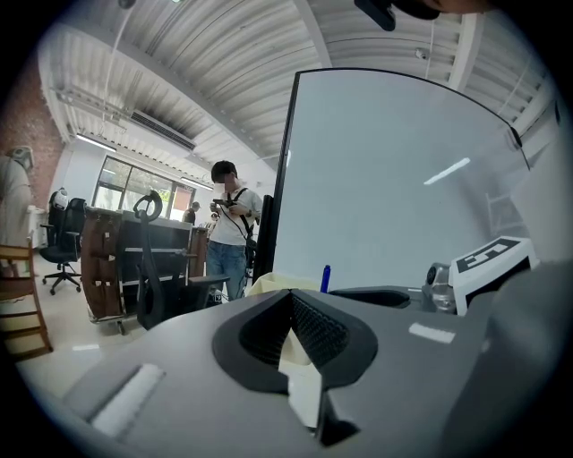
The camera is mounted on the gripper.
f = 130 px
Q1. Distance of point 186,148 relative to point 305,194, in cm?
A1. 309.0 centimeters

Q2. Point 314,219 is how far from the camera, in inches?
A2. 10.8 inches

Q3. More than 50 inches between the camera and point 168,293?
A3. no

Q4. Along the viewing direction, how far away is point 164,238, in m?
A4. 1.070 meters

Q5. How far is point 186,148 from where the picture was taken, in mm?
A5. 2079 millimeters

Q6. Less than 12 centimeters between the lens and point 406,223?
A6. no

